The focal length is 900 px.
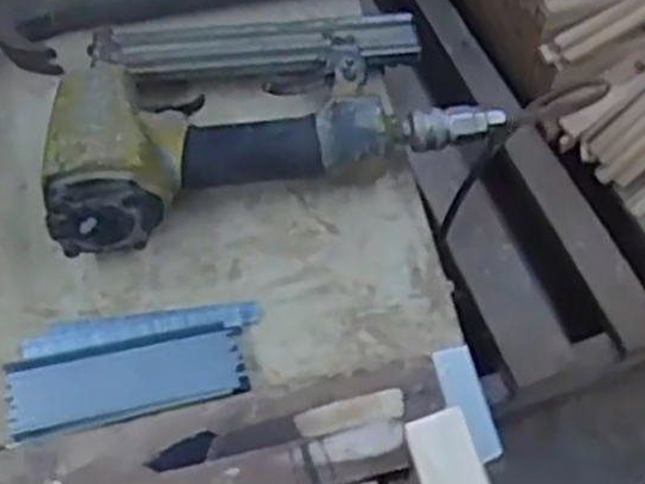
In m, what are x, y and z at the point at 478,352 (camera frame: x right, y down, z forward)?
(0.196, 0.139, 1.136)

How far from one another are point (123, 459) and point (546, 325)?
79.7cm

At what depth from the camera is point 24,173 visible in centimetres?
56.4

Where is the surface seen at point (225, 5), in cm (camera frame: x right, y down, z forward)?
(-6.6, -16.0, 61.2)

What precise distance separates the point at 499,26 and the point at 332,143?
1.018 m

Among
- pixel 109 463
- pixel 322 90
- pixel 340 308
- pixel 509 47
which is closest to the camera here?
pixel 109 463

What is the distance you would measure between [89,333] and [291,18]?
0.809 ft

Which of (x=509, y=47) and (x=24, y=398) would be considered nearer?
(x=24, y=398)

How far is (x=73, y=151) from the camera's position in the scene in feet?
1.610

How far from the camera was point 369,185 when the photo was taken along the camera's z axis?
55.2cm

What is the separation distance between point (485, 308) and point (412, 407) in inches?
27.28

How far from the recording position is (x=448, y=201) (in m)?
1.214

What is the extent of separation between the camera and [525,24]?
1.351 meters

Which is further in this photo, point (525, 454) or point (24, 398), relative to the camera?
point (525, 454)

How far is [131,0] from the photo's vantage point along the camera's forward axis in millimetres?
600

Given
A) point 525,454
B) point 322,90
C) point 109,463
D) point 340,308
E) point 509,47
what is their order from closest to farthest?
point 109,463 → point 340,308 → point 322,90 → point 525,454 → point 509,47

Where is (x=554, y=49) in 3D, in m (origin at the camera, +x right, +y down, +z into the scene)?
(0.317, -0.263, 1.211)

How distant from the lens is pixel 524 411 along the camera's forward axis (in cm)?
114.5

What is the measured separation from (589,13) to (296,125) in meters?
0.823

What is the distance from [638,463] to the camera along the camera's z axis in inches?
43.47

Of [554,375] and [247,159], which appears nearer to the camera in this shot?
[247,159]

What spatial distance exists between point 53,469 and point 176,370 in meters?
0.075

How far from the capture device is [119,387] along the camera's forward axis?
0.475 meters
